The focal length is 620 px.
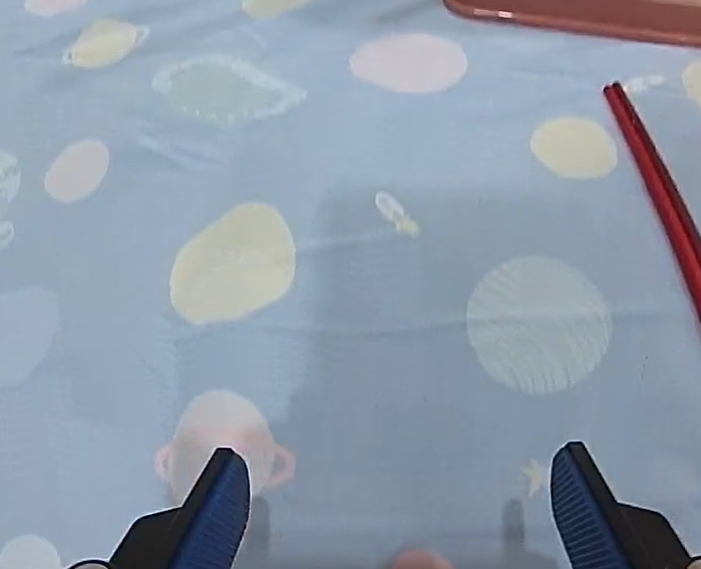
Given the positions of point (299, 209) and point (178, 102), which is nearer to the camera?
point (299, 209)

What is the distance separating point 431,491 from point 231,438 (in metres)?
0.059

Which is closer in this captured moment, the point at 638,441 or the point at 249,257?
the point at 638,441

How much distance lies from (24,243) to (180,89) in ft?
0.305

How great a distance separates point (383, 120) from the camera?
0.771ft

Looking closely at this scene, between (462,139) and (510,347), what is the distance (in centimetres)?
8.8

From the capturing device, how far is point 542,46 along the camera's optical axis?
257 mm

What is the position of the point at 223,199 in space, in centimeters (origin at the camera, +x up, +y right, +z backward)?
(3.0, -4.6, -21.8)

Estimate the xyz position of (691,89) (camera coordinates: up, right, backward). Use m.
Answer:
(0.090, 0.153, -0.239)

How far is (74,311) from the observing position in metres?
0.199

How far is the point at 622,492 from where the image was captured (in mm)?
157

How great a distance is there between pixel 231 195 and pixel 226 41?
0.094 metres

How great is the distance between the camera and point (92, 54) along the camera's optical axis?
271mm

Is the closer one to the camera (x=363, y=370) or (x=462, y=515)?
(x=462, y=515)

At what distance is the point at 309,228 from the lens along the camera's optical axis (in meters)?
0.209

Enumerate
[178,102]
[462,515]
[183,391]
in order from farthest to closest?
[178,102] → [183,391] → [462,515]

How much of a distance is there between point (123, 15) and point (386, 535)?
0.908 ft

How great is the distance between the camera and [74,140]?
24.1 centimetres

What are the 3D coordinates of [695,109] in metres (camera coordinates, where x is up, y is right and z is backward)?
(0.078, 0.150, -0.233)

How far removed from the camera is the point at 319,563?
15.3cm

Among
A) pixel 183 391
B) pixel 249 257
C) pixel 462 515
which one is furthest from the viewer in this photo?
pixel 249 257

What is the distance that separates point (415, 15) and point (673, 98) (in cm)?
12.5

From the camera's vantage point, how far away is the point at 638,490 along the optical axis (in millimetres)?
157
